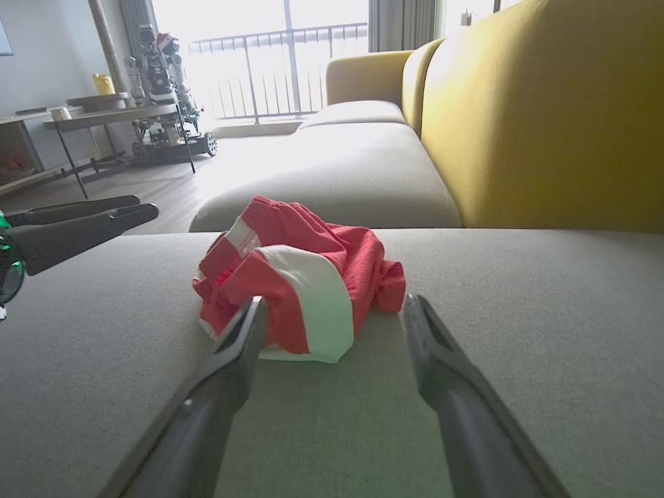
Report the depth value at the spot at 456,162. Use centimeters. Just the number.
70.1
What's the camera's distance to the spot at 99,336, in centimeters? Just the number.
29.5
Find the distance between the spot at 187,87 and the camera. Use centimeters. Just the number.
269.0
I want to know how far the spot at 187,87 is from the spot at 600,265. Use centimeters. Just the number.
303.6
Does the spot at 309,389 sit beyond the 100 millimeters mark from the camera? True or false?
true
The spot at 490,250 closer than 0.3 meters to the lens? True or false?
false
